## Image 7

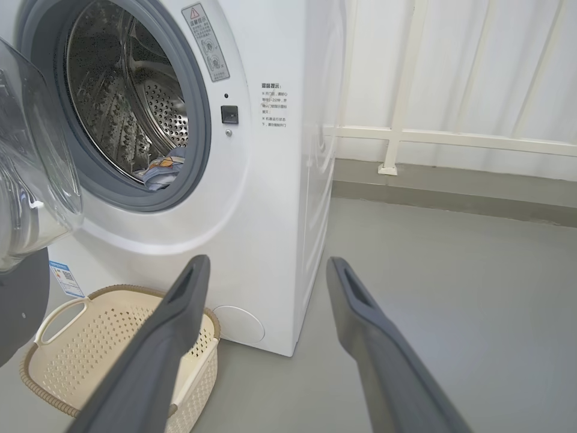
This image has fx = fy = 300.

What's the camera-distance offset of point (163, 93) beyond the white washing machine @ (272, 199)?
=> about 30.5 centimeters
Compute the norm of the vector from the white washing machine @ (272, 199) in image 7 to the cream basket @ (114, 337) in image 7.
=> about 45.9 centimeters
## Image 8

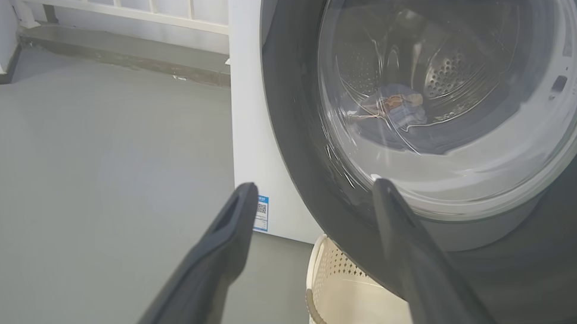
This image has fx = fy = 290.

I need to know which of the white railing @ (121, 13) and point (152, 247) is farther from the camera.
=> the white railing @ (121, 13)
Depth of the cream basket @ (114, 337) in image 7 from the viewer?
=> about 56.1 centimeters
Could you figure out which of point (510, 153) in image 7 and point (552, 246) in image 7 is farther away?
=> point (510, 153) in image 7
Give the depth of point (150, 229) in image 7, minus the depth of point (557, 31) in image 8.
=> 17.4 centimeters
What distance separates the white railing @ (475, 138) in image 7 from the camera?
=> about 105.1 centimeters
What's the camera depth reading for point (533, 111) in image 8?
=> about 38.4 centimeters
